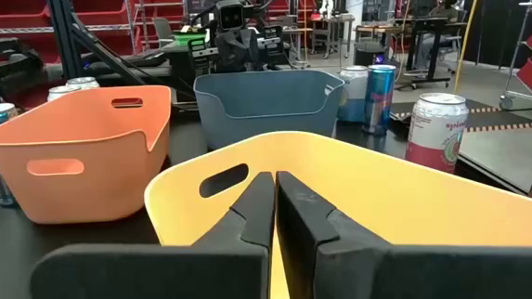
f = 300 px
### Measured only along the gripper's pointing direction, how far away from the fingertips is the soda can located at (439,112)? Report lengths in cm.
29.3cm.

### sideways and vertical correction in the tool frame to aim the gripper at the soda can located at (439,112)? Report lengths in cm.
Right by 25.5cm, down by 6.1cm.

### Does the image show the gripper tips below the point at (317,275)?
No.

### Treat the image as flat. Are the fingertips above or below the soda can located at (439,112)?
Below.

